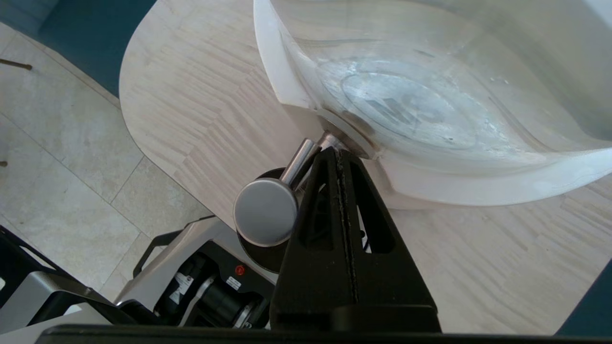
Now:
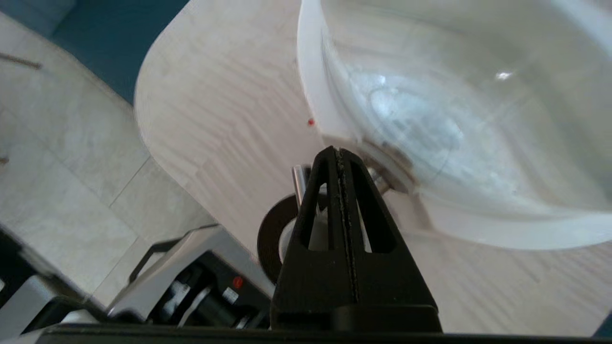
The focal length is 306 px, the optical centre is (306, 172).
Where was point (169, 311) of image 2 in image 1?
[175, 302]
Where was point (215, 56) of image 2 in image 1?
[196, 43]
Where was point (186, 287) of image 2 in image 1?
[189, 279]
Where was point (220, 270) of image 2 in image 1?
[222, 259]
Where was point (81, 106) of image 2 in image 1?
[75, 105]
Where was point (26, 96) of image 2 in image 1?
[19, 98]
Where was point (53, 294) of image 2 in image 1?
[55, 289]
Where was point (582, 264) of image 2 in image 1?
[569, 230]
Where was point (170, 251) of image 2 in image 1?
[171, 243]
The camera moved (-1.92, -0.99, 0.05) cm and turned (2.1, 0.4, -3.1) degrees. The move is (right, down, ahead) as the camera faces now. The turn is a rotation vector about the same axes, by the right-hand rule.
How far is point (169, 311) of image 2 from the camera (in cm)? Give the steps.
Match in image 1: (175, 302)
Lens distortion: small
With the camera's turn undone = (175, 302) rotated by (-2.1, -0.4, 3.1) degrees = (163, 308)
Parallax in x = 163 - 169 = -6 px, too small to triangulate
Estimated depth: about 93.5 cm
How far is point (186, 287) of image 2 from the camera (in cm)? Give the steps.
Match in image 1: (189, 279)
Lens distortion: small
With the camera's turn undone = (189, 279) rotated by (-2.1, -0.4, 3.1) degrees = (179, 285)
Parallax in x = 179 - 186 = -7 px, too small to triangulate
Estimated depth: about 94.0 cm
